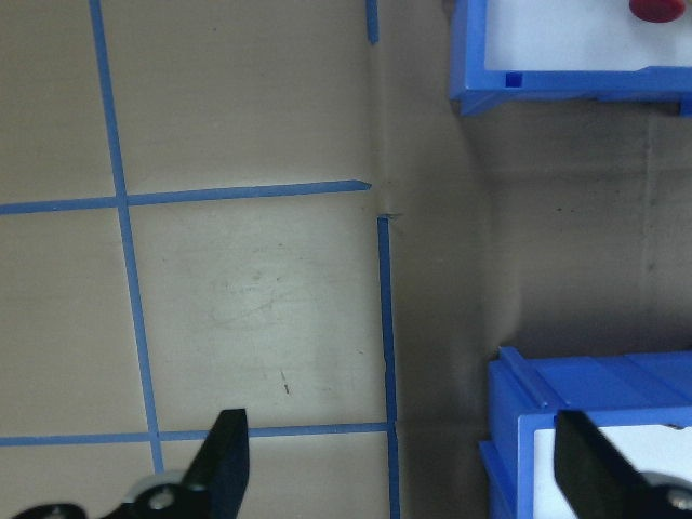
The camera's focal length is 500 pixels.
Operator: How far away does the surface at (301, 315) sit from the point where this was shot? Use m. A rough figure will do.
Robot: 0.48 metres or so.
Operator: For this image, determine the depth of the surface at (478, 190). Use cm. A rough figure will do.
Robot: The surface at (478, 190) sits about 45 centimetres away.
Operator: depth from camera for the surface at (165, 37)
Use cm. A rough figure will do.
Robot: I'd say 44 centimetres.
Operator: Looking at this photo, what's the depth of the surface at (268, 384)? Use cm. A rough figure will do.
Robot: 49 centimetres, roughly.
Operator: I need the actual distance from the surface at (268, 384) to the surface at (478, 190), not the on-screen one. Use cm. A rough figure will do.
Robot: Close to 27 centimetres.
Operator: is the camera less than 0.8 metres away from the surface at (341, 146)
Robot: Yes
